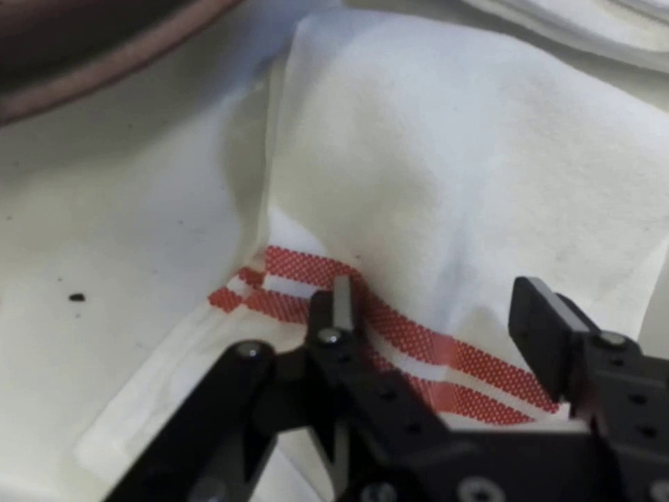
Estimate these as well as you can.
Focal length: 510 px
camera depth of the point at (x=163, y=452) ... 89mm
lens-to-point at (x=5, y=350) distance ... 174mm
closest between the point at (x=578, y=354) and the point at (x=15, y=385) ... the point at (x=578, y=354)
